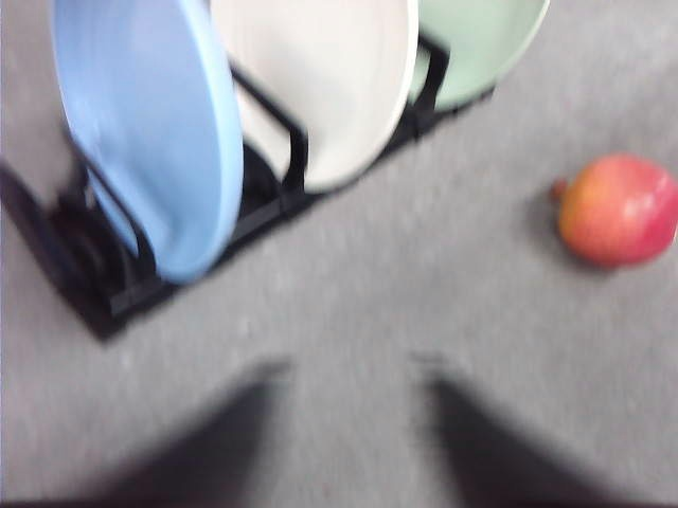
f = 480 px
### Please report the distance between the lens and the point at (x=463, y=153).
44.3cm

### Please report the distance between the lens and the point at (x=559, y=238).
39.2cm

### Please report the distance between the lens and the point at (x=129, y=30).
30.8cm

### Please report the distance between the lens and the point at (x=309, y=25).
36.6cm

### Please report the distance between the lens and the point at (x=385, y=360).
32.7cm

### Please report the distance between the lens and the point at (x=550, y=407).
31.8cm

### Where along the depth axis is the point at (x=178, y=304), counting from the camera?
34.7cm

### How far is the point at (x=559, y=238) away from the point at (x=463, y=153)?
11.5cm

